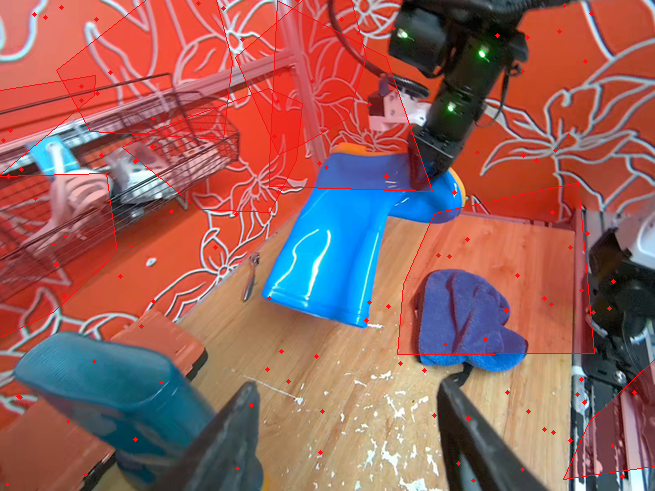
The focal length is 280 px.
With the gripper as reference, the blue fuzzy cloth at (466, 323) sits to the right.
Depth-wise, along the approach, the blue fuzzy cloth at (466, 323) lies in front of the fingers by 0.263 meters.
